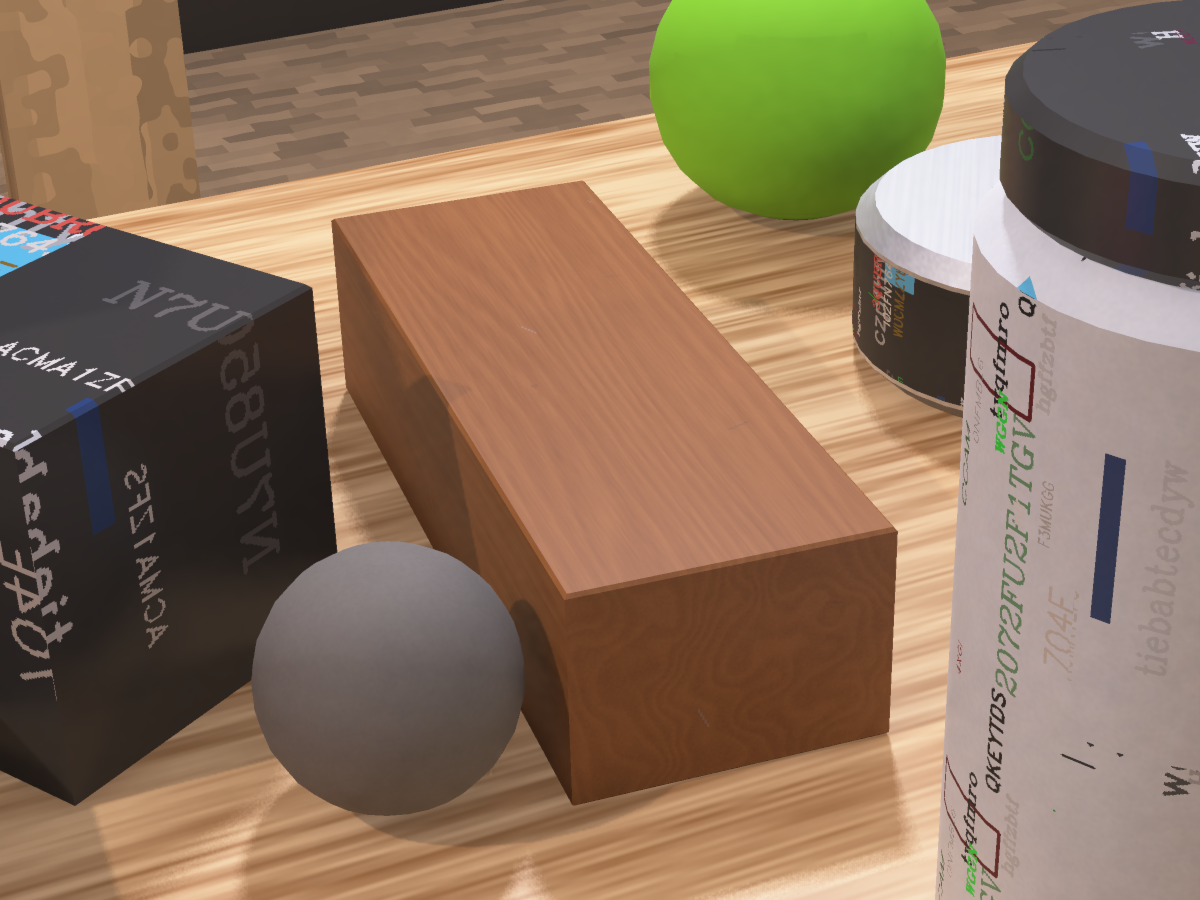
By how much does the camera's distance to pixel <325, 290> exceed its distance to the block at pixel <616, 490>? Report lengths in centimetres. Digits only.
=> 16.5
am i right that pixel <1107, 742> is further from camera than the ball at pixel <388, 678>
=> No
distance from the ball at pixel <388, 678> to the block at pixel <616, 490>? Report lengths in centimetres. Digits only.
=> 5.5
